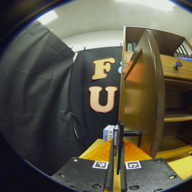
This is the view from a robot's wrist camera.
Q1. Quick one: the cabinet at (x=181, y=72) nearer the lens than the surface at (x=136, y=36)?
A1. yes

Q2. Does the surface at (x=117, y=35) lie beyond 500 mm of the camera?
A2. yes

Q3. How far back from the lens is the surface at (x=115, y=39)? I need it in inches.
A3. about 41 in

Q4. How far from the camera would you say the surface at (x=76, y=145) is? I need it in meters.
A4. about 0.88 m

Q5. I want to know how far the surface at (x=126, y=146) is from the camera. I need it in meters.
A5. about 0.10 m

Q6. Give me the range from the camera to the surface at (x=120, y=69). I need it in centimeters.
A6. about 85 cm

